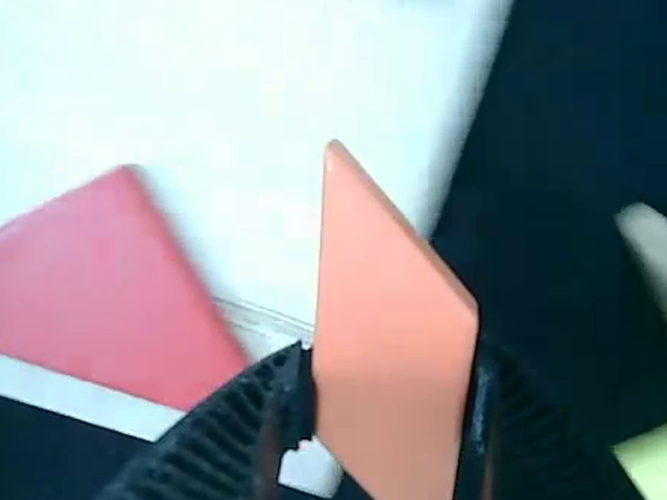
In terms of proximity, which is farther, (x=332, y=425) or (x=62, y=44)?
(x=62, y=44)

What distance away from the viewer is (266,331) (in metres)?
0.16

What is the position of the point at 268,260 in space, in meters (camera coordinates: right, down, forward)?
(-0.015, 0.002, 0.159)

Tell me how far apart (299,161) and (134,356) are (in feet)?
0.19

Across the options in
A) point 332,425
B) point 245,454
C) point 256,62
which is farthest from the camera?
point 256,62

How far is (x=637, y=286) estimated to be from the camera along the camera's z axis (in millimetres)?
159

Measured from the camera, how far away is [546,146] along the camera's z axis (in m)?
0.15

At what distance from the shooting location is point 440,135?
15.2 centimetres

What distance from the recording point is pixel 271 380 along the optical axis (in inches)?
4.66

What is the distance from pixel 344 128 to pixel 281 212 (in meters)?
0.02

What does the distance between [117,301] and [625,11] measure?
12.9cm

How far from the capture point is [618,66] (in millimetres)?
150

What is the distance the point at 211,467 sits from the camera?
0.10 m

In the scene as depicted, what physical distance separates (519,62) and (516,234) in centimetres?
3.9

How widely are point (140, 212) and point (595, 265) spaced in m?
0.10

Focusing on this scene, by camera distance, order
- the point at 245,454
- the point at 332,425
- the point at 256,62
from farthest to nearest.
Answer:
1. the point at 256,62
2. the point at 332,425
3. the point at 245,454

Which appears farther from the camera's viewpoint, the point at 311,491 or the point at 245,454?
the point at 311,491

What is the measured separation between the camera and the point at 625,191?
15.5cm

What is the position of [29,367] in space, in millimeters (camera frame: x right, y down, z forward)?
(-71, 28, 164)

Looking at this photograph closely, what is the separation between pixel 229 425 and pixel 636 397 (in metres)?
0.11

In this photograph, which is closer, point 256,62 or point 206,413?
point 206,413

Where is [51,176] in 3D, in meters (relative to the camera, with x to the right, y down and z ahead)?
(-0.063, -0.016, 0.158)

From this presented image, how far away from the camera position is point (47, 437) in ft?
0.55
